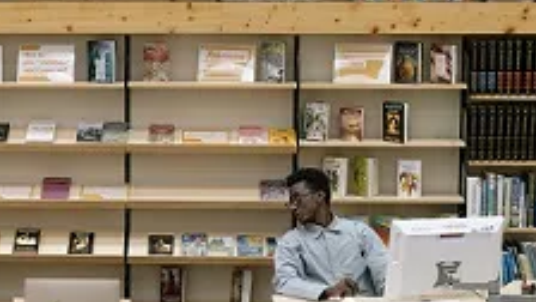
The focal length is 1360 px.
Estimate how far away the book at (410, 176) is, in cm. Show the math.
Endpoints: (409, 159), (408, 198)
Real size ≈ 20.3 cm
Apparent size = √((409 - 408)² + (198 - 159)²) = 39 px
Distance = focal length · real size / apparent size = 1360 · 20.3 / 39 = 707.9 cm
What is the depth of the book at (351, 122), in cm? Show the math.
Endpoints: (351, 106), (351, 141)
Real size ≈ 18.5 cm
Apparent size = 141 - 106 = 35 px
Distance = focal length · real size / apparent size = 1360 · 18.5 / 35 = 718.9 cm
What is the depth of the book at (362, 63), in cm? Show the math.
Endpoints: (332, 64), (392, 64)
Real size ≈ 30.8 cm
Apparent size = 392 - 332 = 60 px
Distance = focal length · real size / apparent size = 1360 · 30.8 / 60 = 698.1 cm
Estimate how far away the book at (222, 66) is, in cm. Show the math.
Endpoints: (197, 63), (256, 64)
Real size ≈ 30.1 cm
Apparent size = √((256 - 197)² + (64 - 63)²) = 59 px
Distance = focal length · real size / apparent size = 1360 · 30.1 / 59 = 693.8 cm
